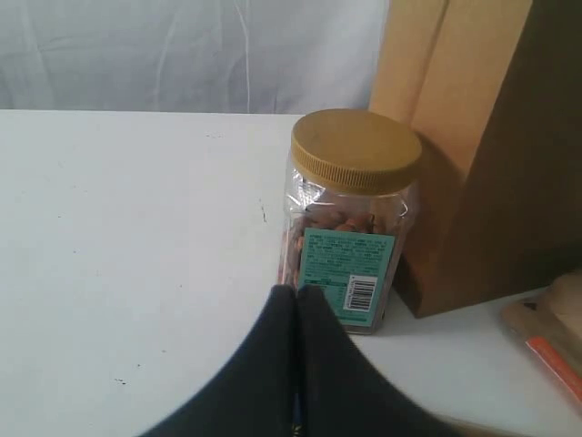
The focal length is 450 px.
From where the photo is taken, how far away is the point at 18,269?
39.4 centimetres

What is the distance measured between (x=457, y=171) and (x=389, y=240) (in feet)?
0.216

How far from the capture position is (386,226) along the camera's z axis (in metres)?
0.287

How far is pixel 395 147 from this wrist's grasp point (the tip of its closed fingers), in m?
0.186

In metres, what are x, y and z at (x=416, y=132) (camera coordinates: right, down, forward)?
(0.095, -0.049, 0.338)

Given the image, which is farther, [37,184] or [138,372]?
[37,184]

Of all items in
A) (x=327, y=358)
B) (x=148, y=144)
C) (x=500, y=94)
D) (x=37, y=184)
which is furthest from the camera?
(x=148, y=144)

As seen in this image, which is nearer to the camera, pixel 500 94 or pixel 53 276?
pixel 500 94

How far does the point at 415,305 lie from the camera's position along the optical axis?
0.377 m

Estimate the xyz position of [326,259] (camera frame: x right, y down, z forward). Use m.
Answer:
(0.025, 0.042, 0.310)

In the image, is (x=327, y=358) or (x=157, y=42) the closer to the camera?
(x=327, y=358)

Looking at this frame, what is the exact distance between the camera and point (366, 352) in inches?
13.73

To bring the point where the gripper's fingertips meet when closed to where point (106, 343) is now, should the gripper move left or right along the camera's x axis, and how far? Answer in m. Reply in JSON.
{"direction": "left", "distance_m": 0.138}

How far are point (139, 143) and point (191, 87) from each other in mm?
205

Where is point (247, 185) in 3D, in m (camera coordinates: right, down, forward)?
(-0.050, -0.015, 0.539)

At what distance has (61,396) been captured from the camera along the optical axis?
29.9cm

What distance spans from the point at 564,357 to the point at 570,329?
2.5 cm

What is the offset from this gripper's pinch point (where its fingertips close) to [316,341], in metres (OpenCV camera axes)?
(0.004, -0.004, -0.033)

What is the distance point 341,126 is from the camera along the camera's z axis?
0.984 ft

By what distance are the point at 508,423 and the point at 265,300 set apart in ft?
0.650

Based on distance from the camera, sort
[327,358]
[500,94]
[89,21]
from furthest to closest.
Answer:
[89,21] > [500,94] > [327,358]

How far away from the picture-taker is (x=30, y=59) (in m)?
0.743

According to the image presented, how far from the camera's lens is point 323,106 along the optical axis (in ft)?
2.612

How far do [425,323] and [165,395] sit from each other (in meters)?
0.213

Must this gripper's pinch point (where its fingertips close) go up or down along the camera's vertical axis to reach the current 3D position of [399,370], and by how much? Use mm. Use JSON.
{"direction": "down", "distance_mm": 97}

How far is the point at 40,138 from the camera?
593mm

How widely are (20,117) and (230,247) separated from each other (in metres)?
0.412
